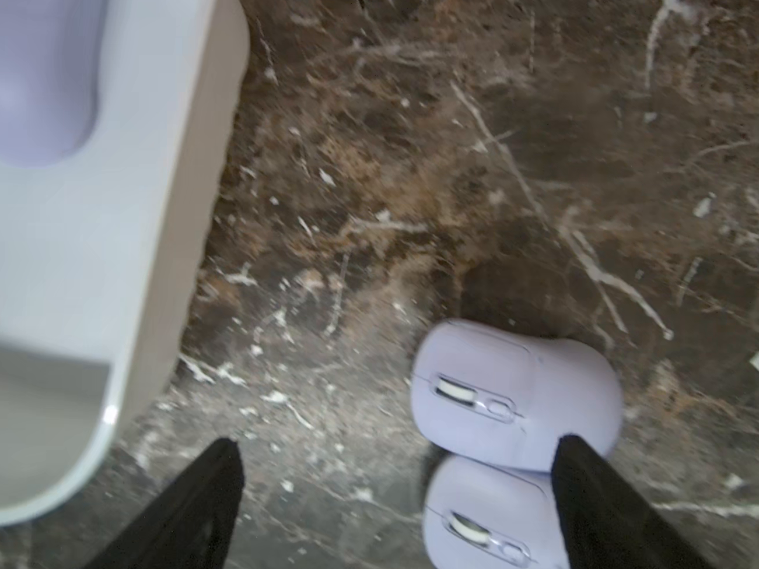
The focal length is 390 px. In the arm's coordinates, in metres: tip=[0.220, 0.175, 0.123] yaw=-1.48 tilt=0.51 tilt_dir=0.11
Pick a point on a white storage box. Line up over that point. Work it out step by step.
White storage box: pixel (17, 278)
Spot straight below the gripper: (401, 347)
Error right in the picture: about -0.204 m
Error up in the picture: about 0.033 m
Picture right, in the arm's axes = (cos(yaw), sin(yaw)) = (cos(-1.48), sin(-1.48)) = (0.091, -0.996)
Picture up, in the arm's axes = (-sin(yaw), cos(yaw)) = (0.996, 0.091)
Move = error right * picture right + error up * picture up = -0.204 * (0.091, -0.996) + 0.033 * (0.996, 0.091) = (0.014, 0.206) m
Goal = tip + move = (0.220, 0.175) + (0.014, 0.206) = (0.234, 0.381) m
Length of the move = sqrt(0.014^2 + 0.206^2) = 0.206 m
Lined up to begin with (within 0.02 m)? 0.206 >= 0.02, so no
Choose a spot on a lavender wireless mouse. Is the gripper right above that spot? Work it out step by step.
Lavender wireless mouse: pixel (507, 390)
Spot straight below the gripper: (401, 347)
Error right in the picture: about 0.047 m
Error up in the picture: about -0.010 m
Picture right, in the arm's axes = (cos(yaw), sin(yaw)) = (cos(-1.48), sin(-1.48)) = (0.091, -0.996)
Picture up, in the arm's axes = (-sin(yaw), cos(yaw)) = (0.996, 0.091)
Move = error right * picture right + error up * picture up = 0.047 * (0.091, -0.996) + (-0.010) * (0.996, 0.091) = (-0.006, -0.048) m
Goal = tip + move = (0.220, 0.175) + (-0.006, -0.048) = (0.214, 0.127) m
Length of the move = sqrt((-0.006)^2 + (-0.048)^2) = 0.048 m
Lined up (within 0.02 m)? 0.048 >= 0.02, so no
